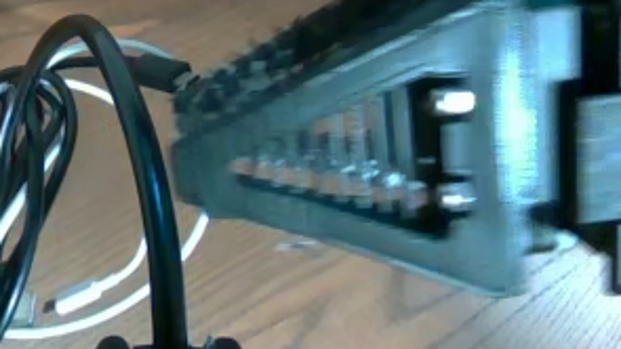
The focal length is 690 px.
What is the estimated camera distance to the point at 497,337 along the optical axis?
494 mm

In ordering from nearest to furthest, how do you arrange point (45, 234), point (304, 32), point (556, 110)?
point (556, 110), point (304, 32), point (45, 234)

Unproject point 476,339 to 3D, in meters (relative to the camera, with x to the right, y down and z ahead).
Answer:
(0.104, 0.107, 0.481)

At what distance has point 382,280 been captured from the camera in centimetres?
43.5

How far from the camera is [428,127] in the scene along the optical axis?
5.69 inches

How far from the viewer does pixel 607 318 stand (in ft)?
1.870

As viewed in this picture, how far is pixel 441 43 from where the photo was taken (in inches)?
5.40

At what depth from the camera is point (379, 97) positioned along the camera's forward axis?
14.6 cm

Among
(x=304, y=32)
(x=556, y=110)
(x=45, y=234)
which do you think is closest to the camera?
(x=556, y=110)

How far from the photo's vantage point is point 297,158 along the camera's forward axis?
0.495ft

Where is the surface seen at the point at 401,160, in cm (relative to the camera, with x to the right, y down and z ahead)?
(1.8, -0.3, 14.8)

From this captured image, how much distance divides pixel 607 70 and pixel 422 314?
12.89 inches

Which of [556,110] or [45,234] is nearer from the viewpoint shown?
[556,110]

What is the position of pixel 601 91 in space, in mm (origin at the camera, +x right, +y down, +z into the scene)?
(54, -16, 143)

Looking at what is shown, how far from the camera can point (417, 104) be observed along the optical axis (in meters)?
0.145

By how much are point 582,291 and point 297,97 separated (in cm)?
46.4

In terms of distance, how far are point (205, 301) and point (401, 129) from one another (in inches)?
9.34

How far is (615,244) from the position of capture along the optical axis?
150mm

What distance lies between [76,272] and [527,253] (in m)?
0.230

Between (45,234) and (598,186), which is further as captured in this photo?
(45,234)

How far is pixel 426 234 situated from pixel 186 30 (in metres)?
0.249

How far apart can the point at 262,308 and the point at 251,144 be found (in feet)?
0.803
